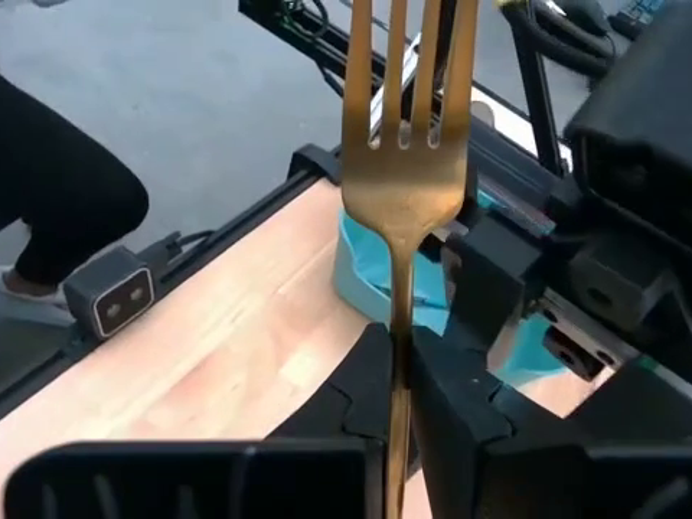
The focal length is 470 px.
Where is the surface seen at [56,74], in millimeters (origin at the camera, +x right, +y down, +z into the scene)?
(-1027, -659, 1681)

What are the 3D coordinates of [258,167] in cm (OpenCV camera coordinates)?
(-30.2, -31.9, 163.9)

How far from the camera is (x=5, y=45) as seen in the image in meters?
1.710

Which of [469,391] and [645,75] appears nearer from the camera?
[469,391]

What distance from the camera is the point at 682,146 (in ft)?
0.312

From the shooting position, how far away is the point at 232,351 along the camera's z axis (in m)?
0.347

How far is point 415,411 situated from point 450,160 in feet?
0.168

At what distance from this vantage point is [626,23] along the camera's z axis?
2.879 feet

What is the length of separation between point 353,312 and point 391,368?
0.317 meters

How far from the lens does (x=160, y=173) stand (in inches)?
59.47

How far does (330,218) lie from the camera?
1.508 ft

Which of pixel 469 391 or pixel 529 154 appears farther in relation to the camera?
pixel 529 154

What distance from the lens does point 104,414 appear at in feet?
0.973

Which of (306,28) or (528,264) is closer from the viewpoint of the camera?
(528,264)

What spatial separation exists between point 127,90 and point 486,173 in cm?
158.8

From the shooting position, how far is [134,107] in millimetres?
1677

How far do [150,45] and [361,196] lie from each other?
86.33 inches
